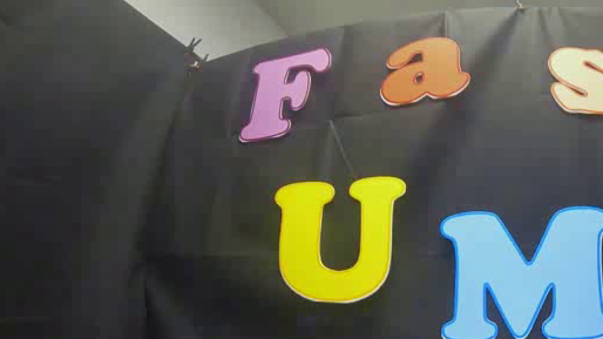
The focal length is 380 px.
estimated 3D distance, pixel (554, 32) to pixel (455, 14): 293 mm
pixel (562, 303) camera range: 541 mm
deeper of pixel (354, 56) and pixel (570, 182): Pixel (354, 56)
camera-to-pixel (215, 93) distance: 1241 mm
